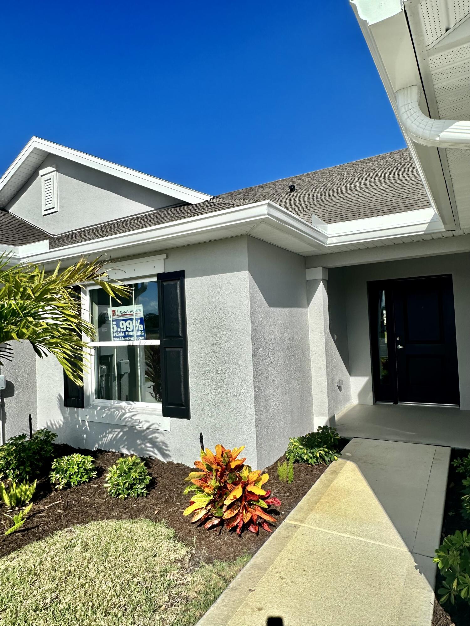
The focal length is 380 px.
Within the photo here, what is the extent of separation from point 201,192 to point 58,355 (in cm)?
367

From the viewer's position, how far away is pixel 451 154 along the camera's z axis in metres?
2.76

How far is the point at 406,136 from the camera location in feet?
8.06

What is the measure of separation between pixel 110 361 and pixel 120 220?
275cm

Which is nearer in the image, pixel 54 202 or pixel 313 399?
pixel 313 399

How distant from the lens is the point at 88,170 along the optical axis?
24.8ft

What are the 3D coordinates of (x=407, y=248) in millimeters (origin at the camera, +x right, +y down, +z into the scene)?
(2629, -980, 5770)

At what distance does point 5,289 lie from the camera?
390 cm

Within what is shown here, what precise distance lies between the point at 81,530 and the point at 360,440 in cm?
401

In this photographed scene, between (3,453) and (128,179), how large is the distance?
4.84m

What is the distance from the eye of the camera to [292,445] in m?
5.18

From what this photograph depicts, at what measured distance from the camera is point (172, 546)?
10.9 feet

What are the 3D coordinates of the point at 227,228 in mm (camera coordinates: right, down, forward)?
(-92, -980, 4387)

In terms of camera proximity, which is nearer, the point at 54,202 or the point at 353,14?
the point at 353,14

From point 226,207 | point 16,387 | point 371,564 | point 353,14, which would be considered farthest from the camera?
point 16,387

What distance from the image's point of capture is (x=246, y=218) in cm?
416

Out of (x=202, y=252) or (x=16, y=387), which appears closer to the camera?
(x=202, y=252)

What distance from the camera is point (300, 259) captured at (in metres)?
6.28

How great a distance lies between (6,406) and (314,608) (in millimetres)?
5529

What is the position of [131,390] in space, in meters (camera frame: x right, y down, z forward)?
(-1.60, 1.21, 5.87)

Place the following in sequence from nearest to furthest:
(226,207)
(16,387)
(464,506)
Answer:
(464,506) → (226,207) → (16,387)

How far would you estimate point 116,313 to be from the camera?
5.98 m

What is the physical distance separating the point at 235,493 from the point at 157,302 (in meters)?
2.94
